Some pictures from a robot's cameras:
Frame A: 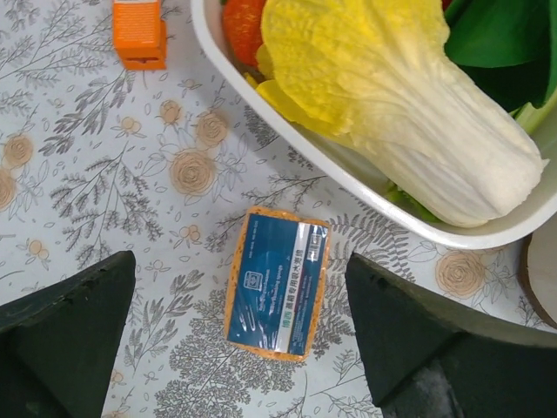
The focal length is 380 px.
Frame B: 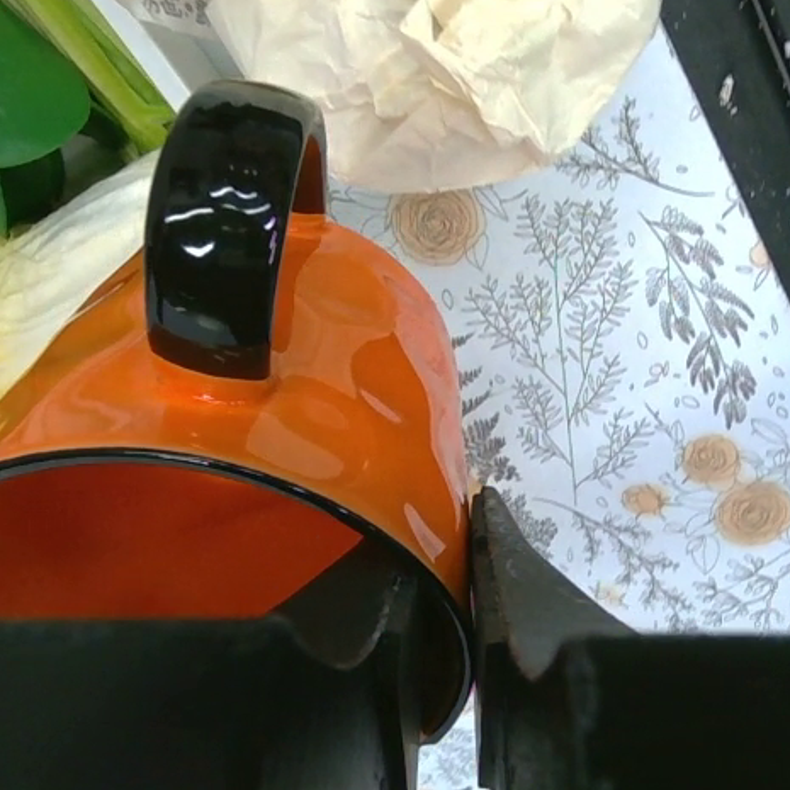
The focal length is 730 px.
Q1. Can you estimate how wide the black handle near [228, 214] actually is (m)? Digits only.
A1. 0.016

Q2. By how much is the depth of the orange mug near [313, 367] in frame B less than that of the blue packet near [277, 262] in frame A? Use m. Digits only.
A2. 0.178

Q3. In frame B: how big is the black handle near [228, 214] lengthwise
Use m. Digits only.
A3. 0.036

